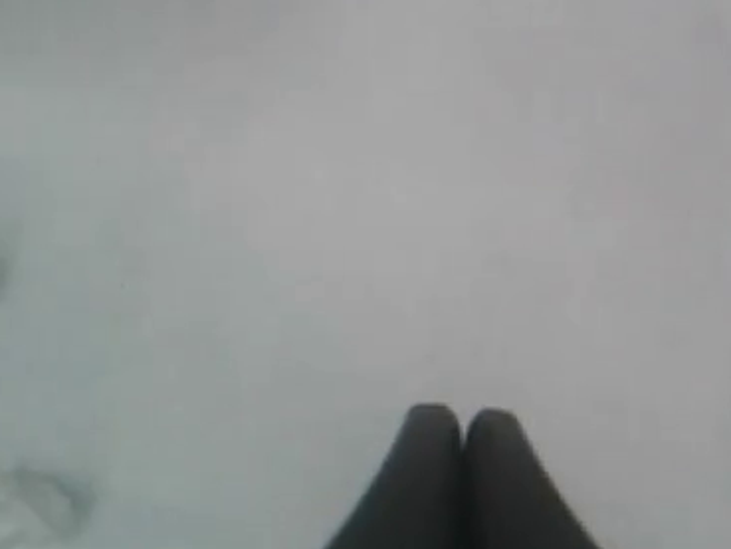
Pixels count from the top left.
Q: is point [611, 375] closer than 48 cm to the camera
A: Yes
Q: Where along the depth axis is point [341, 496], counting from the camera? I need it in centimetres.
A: 24.8 cm
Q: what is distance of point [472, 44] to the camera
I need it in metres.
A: 0.270 m
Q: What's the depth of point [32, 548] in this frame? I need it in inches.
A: 9.7 in
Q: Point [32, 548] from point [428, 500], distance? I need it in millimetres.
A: 178 mm
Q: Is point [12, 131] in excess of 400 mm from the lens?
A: No
